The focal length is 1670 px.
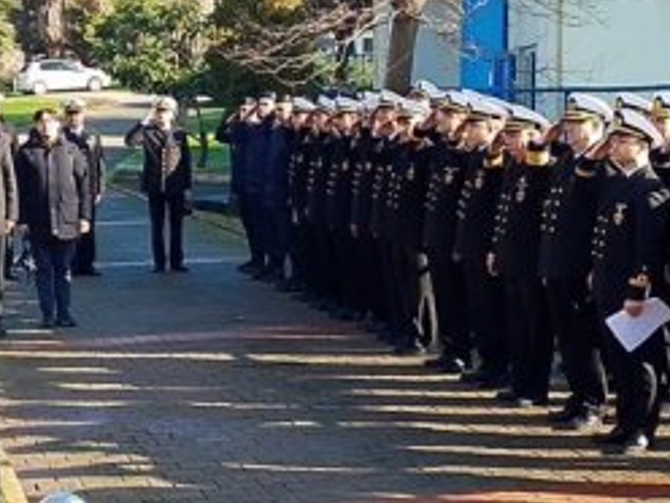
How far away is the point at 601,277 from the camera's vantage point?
10.0 m

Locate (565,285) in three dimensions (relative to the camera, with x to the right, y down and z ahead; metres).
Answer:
(1.46, 0.22, 10.63)

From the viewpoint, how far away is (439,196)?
12.6m

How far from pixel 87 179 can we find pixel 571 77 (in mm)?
8449

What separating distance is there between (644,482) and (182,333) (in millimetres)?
6599

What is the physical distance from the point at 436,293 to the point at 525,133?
1.93 meters

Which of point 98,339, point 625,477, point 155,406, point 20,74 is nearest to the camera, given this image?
point 625,477

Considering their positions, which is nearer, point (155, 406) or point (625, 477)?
point (625, 477)

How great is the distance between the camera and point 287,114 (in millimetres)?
17926

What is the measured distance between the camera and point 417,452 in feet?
32.8

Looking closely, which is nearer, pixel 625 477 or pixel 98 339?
pixel 625 477

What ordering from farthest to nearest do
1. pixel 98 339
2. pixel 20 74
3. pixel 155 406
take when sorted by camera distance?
pixel 20 74
pixel 98 339
pixel 155 406

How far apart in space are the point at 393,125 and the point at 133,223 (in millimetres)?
12939

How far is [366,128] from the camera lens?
14933mm

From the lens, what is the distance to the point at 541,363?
11416 mm

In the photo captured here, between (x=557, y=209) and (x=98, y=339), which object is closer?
(x=557, y=209)

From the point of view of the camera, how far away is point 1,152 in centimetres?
1449

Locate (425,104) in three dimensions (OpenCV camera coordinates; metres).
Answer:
(0.77, -1.25, 14.41)

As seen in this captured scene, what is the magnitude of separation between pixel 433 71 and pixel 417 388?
61.8ft

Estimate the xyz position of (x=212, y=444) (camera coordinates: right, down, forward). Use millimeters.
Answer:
(-768, 1207, 10390)

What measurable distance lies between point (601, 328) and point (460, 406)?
1.38m

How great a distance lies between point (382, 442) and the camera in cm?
1033

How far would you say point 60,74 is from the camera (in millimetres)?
64578
